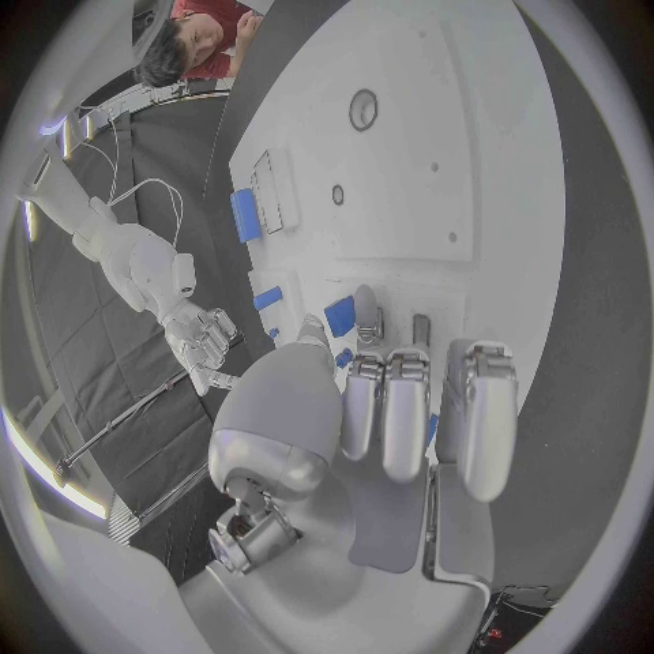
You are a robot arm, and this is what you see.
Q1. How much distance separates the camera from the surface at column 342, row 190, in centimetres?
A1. I'd estimate 12.0 cm.

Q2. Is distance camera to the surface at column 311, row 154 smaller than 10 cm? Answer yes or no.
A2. No

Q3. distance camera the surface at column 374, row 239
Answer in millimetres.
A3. Roughly 118 mm from the viewpoint.

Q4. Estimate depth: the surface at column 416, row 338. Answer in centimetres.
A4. The surface at column 416, row 338 sits about 12.0 cm away.

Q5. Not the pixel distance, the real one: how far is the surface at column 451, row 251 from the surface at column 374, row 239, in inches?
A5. About 2.0 in, straight-line.

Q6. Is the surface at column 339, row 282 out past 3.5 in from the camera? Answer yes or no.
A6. Yes

